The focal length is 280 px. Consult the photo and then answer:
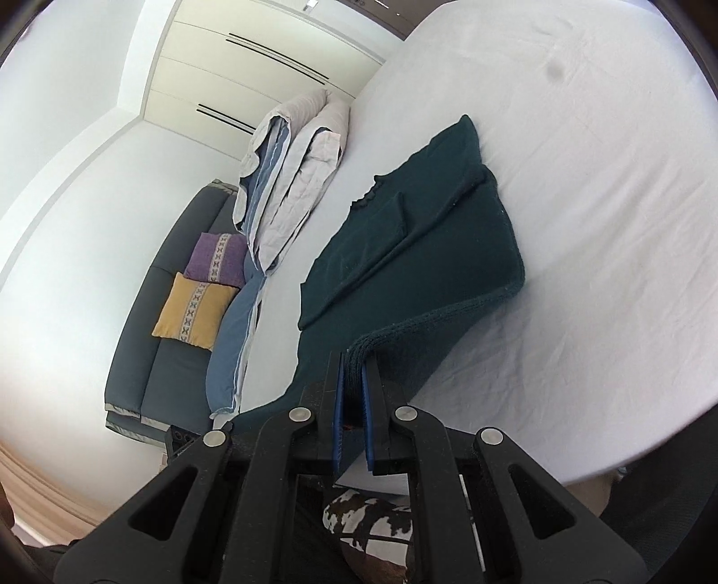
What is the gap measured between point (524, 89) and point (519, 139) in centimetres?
11.6

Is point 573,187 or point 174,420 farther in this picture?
point 174,420

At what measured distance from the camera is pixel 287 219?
108.3cm

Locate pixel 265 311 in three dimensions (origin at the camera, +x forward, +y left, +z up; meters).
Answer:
(1.092, 0.363, -0.076)

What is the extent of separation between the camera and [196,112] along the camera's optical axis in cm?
206.5

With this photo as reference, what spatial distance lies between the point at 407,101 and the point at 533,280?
69.0cm

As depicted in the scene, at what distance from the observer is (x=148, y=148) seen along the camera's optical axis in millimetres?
1983

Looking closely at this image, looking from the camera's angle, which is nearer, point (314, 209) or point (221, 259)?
point (314, 209)

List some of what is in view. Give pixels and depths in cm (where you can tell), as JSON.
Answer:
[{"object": "black chair", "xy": [665, 531]}, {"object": "garment", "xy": [418, 252], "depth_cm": 39.6}]

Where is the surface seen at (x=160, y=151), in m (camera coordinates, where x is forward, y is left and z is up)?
(2.066, 2.006, 1.458)

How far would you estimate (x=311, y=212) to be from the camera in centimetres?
104.7

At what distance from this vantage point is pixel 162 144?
210.0 centimetres

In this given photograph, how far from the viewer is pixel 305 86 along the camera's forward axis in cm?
195.2

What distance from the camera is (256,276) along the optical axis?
4.694 feet

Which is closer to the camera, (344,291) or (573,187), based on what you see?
(573,187)

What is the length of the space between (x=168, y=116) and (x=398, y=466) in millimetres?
3414

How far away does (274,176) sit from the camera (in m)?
1.026

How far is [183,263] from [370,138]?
1568 mm
